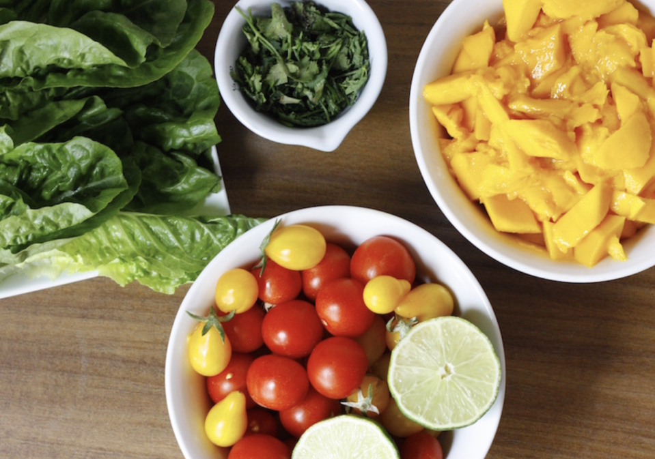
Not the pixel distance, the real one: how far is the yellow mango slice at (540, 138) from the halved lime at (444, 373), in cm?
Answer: 11
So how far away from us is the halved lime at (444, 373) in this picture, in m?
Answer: 0.37
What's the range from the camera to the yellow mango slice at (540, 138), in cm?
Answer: 35
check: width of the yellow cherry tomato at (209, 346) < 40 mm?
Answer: Yes.
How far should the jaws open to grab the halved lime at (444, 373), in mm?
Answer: 49
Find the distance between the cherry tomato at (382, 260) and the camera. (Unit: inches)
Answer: 15
